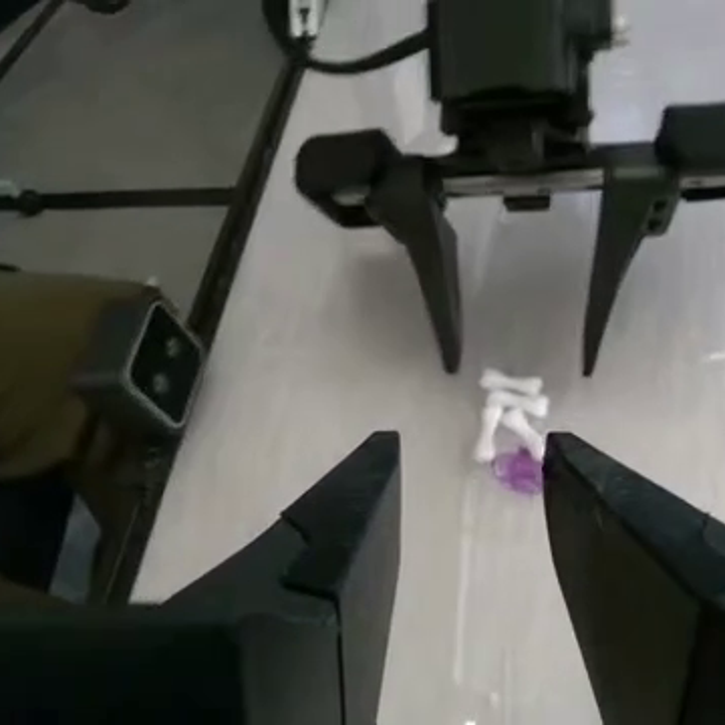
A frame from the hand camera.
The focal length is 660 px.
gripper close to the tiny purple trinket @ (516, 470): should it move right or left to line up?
right
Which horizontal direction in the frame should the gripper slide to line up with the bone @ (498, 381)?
right
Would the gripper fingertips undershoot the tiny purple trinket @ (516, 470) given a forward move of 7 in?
no
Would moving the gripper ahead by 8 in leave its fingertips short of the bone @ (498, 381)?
no
